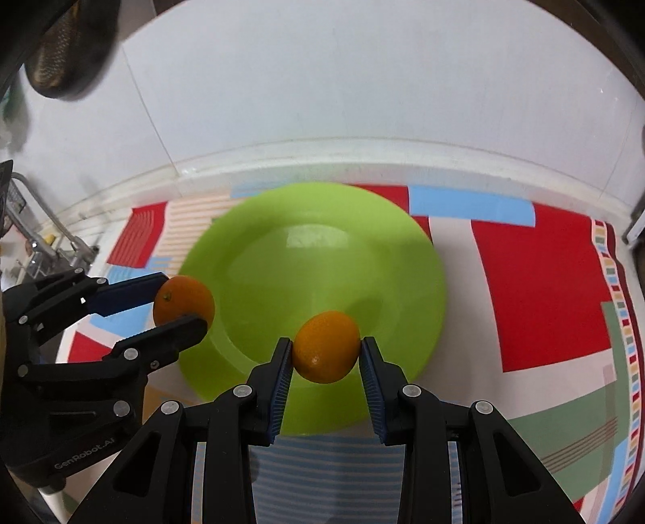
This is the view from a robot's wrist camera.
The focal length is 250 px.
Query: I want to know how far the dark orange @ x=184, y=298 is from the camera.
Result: It's about 4.8 inches away.
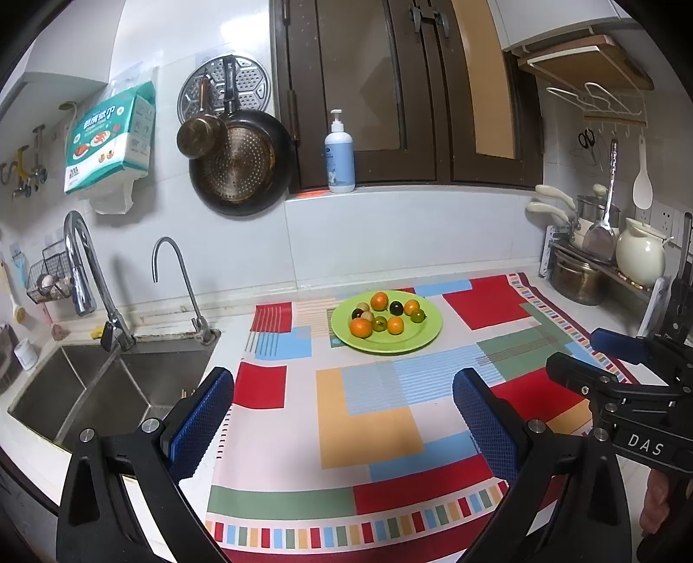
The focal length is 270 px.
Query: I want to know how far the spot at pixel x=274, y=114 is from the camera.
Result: It's about 17.1 inches away.
